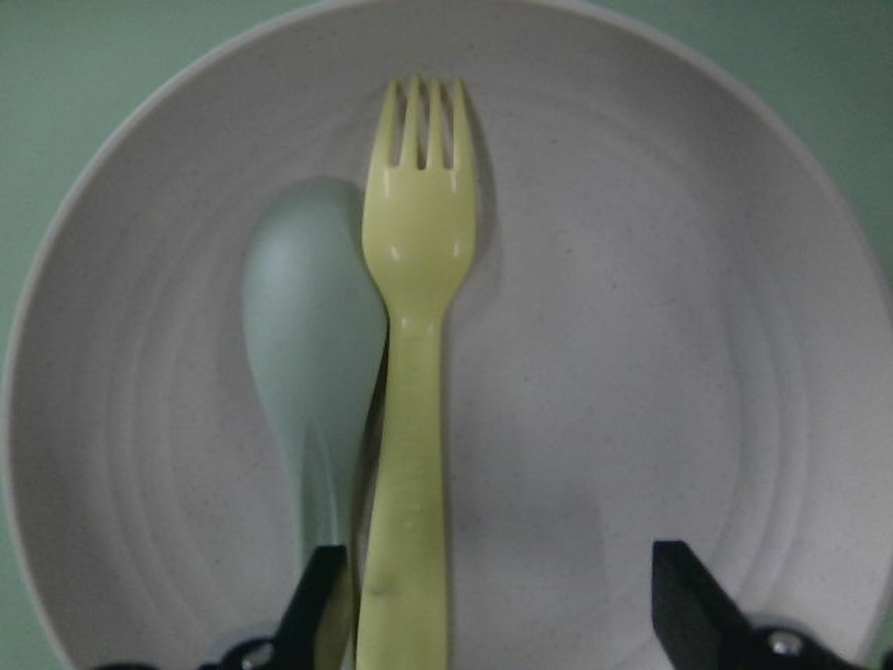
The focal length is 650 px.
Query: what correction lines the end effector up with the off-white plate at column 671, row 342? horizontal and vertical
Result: Right by 4 centimetres and up by 6 centimetres.
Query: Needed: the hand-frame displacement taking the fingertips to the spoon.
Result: Left by 5 centimetres, up by 6 centimetres and forward by 1 centimetre.
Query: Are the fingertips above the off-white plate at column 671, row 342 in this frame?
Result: No.
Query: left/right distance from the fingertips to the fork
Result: Left by 2 centimetres.
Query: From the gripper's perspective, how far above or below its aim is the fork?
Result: Up by 9 centimetres.
